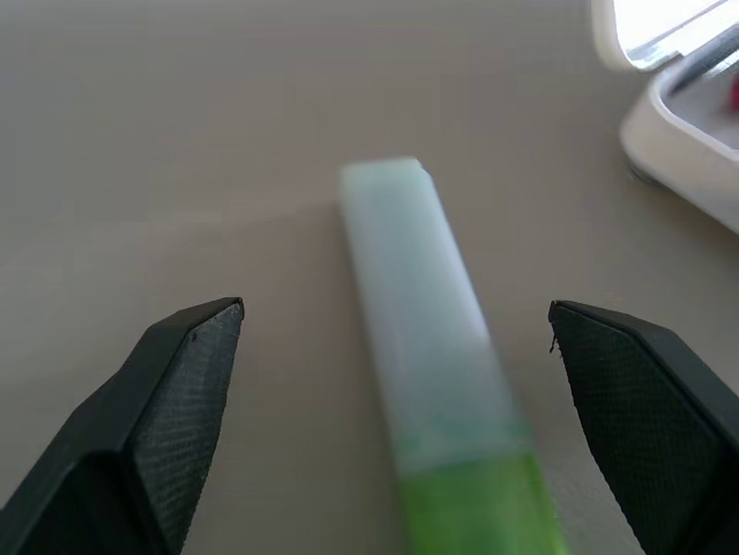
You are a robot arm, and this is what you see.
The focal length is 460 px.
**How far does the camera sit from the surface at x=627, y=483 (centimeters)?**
7.2 centimeters.

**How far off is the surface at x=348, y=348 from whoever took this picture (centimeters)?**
10.4 centimeters.

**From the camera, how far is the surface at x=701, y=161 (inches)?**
4.7 inches.

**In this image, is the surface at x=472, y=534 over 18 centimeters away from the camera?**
No.

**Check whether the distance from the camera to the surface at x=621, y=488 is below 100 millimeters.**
Yes.

